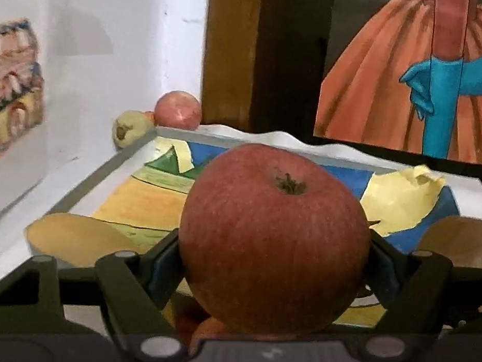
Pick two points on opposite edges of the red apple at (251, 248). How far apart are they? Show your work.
Real span: about 6.2 cm
Endpoints: (178, 247), (369, 250)
Span in the image = sqrt((369 - 178)^2 + (250 - 247)^2) = 191 px
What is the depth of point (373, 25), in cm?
70.9
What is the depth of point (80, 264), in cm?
20.2
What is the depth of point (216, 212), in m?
0.11
